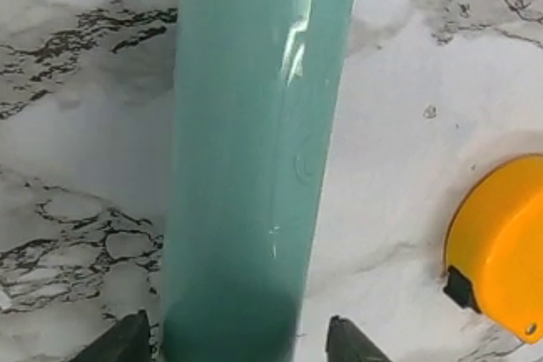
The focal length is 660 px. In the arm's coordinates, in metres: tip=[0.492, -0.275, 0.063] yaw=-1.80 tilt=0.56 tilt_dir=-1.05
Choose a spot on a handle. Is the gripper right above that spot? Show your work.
Handle: pixel (238, 341)
Spot straight below the gripper: (238, 330)
Offset right in the image ≈ -0.004 m
Offset up in the image ≈ 0.005 m
Image right, in the arm's axes = (cos(yaw), sin(yaw)) = (cos(-1.80), sin(-1.80)) = (-0.227, -0.974)
Image up, in the arm's axes = (-sin(yaw), cos(yaw)) = (0.974, -0.227)
Move = offset right * image right + offset up * image up = -0.004 * (-0.227, -0.974) + 0.005 * (0.974, -0.227) = (0.006, 0.003) m
Goal = tip + move = (0.492, -0.275) + (0.006, 0.003) = (0.498, -0.272) m
Length of the move = sqrt(0.006^2 + 0.003^2) = 0.007 m
Lined up (within 0.02 m)? 0.007 < 0.02, so yes
